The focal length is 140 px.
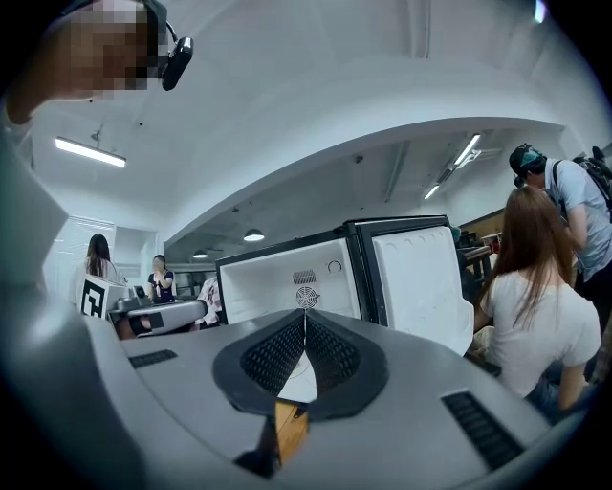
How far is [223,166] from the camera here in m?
1.81

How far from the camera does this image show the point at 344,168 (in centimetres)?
271.3

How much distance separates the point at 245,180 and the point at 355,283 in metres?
1.71

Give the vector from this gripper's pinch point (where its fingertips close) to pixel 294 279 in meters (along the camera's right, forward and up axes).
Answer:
(-0.040, 0.436, -0.100)

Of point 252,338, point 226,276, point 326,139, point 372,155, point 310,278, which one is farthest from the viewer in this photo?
point 372,155

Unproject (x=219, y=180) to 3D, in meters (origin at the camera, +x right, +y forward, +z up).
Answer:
(-1.232, 1.790, 0.850)

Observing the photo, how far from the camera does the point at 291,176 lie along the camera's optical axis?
58.98 inches

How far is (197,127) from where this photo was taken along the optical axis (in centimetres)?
182.8

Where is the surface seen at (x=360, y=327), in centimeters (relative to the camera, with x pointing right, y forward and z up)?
(3.2, 7.6, -5.3)

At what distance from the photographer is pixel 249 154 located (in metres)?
1.60

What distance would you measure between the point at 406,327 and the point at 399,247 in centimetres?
16.7

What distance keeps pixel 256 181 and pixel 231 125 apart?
5.142 ft

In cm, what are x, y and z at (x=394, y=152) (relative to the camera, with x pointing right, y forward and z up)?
(177.4, 238.4, 176.3)

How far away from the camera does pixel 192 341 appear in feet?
0.16

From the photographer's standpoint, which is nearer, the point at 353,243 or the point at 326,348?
the point at 326,348

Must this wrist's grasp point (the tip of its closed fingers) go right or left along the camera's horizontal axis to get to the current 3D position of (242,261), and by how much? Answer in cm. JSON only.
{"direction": "left", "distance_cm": 16.9}

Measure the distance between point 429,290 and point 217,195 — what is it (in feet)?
7.30

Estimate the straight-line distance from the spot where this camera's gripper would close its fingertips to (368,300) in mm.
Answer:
172

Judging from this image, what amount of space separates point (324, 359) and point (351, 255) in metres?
0.20

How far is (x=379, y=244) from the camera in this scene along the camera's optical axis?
0.784ft

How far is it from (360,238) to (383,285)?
9.1cm

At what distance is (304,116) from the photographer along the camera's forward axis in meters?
1.36

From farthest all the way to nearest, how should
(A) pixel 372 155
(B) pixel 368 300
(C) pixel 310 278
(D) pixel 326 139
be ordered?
(A) pixel 372 155
(D) pixel 326 139
(C) pixel 310 278
(B) pixel 368 300

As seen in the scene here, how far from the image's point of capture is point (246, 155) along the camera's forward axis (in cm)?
162.8

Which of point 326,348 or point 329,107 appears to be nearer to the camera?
point 326,348

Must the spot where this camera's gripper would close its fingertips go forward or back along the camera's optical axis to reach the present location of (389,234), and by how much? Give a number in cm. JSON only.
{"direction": "forward", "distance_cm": 15.5}

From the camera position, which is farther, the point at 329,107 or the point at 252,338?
the point at 329,107
